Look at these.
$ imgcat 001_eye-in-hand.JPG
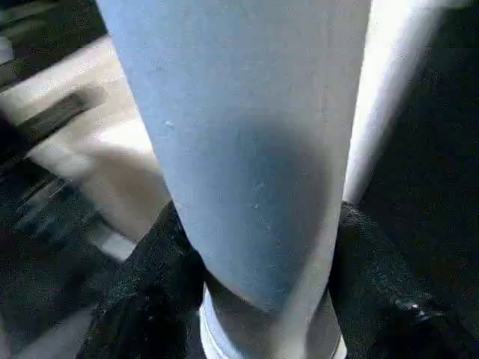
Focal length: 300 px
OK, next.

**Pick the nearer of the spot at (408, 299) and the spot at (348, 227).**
the spot at (408, 299)

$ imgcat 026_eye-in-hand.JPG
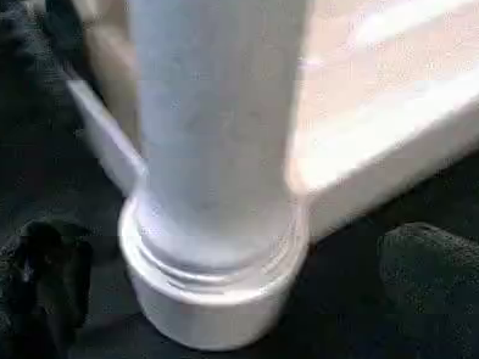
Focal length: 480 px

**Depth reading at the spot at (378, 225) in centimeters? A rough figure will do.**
approx. 20 cm

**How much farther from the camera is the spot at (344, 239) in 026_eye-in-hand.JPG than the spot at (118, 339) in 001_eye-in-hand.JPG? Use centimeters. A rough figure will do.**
14 cm

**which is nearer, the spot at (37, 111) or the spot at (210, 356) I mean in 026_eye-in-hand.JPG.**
the spot at (210, 356)

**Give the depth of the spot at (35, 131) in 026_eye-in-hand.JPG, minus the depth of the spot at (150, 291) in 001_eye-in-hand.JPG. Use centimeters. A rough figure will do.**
16 cm

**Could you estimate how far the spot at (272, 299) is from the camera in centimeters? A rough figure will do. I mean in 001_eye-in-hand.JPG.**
approx. 8 cm

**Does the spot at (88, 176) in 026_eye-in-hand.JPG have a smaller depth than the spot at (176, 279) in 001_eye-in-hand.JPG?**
no

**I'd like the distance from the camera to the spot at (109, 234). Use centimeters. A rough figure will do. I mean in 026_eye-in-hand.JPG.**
approx. 18 cm

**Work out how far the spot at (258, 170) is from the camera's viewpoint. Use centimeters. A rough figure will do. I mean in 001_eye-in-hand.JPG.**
approx. 5 cm

